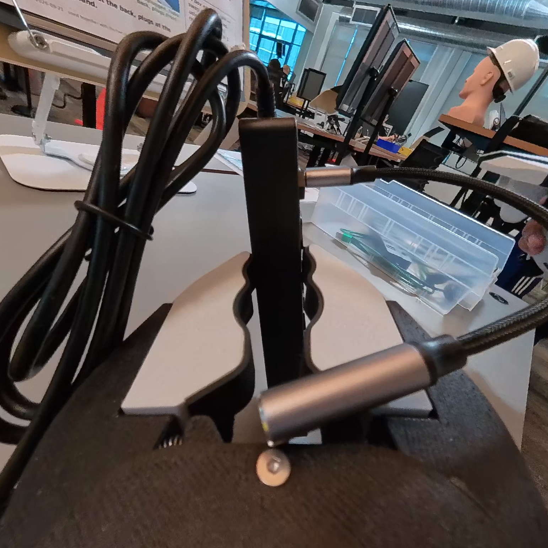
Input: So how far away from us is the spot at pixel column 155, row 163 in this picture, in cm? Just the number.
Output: 8.6
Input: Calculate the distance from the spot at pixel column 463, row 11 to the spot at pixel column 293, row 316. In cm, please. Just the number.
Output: 633.0
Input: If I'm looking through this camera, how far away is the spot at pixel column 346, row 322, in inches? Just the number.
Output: 3.4
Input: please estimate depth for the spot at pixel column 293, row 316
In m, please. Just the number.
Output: 0.128
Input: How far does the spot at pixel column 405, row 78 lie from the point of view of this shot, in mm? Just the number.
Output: 1340
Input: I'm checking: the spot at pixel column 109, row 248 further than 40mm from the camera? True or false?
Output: True
